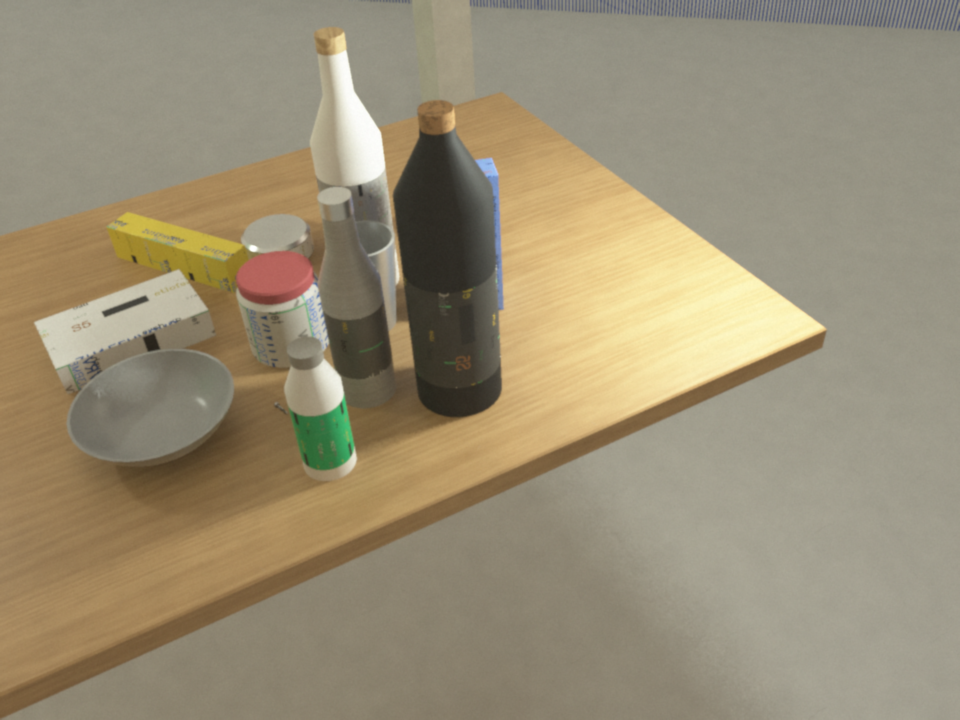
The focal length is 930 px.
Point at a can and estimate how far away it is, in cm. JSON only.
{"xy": [278, 236], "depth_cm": 113.5}
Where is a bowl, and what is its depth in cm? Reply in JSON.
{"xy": [151, 407], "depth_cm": 95.8}
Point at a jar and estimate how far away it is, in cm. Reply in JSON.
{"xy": [279, 304], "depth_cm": 94.5}
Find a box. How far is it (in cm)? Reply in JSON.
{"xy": [178, 250], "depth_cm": 110.9}
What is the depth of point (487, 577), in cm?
178.1
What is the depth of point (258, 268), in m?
0.969
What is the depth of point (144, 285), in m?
1.066
